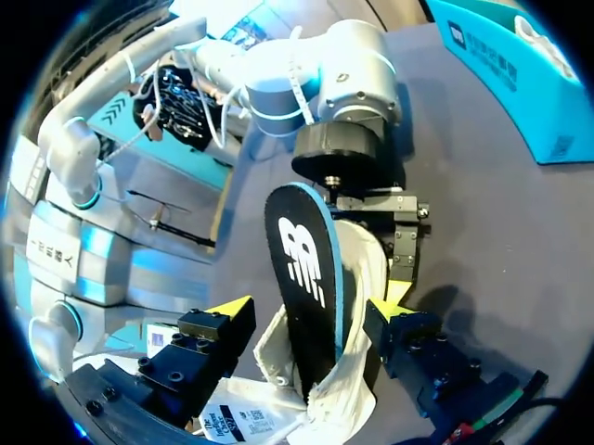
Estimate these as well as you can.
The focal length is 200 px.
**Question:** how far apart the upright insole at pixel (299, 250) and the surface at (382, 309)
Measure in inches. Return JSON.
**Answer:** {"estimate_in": 2.4}

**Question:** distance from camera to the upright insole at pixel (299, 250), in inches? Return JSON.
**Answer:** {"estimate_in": 4.8}

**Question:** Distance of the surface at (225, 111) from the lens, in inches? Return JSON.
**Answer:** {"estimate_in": 11.6}

